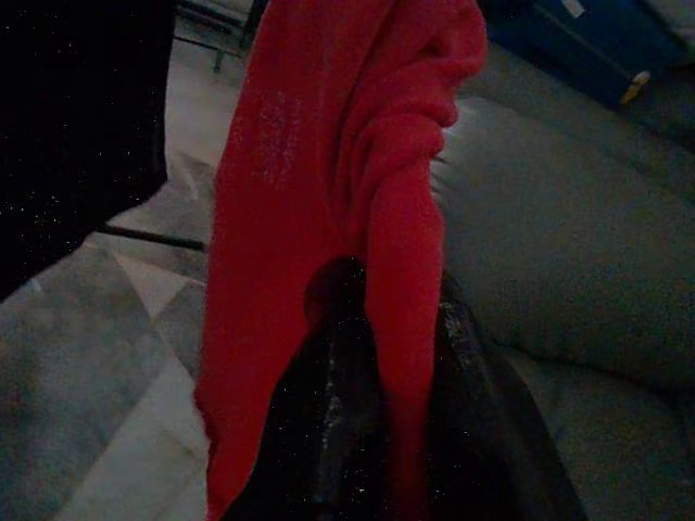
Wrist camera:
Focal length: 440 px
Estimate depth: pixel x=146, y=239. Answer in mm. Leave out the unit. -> 843
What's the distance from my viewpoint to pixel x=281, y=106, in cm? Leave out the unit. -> 11
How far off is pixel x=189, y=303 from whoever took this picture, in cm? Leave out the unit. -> 81
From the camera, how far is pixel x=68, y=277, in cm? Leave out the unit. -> 75
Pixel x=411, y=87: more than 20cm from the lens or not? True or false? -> false
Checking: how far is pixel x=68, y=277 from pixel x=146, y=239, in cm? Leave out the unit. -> 15
